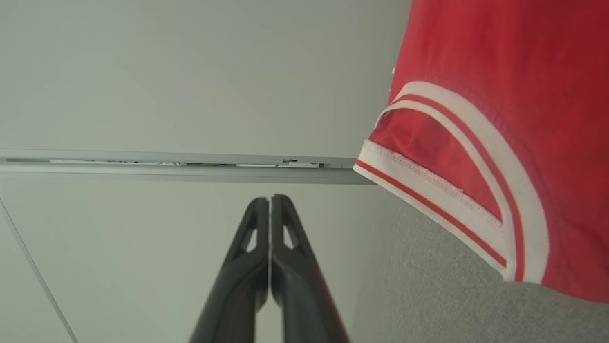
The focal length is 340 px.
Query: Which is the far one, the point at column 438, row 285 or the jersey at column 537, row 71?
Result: The point at column 438, row 285.
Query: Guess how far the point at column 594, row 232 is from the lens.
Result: 5.6 inches.
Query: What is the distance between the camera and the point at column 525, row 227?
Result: 6.4 inches.
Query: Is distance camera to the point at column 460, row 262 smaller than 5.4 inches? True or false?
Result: False.
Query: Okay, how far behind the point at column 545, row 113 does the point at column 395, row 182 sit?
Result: 2.6 inches.
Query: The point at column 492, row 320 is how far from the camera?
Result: 9.3 inches.
